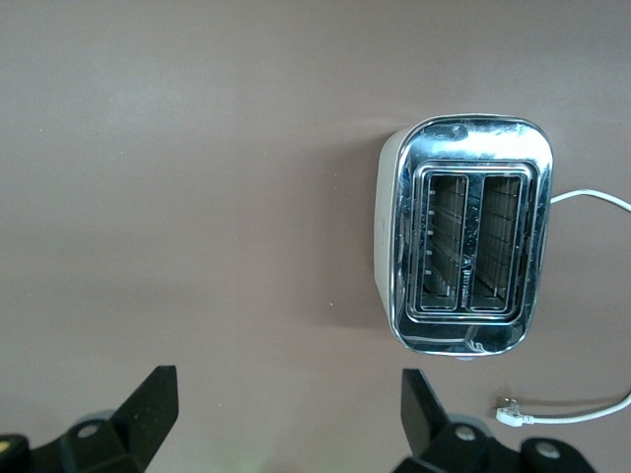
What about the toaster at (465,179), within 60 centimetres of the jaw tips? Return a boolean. true
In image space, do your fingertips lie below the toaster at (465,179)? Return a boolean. true
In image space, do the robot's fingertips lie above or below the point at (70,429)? above
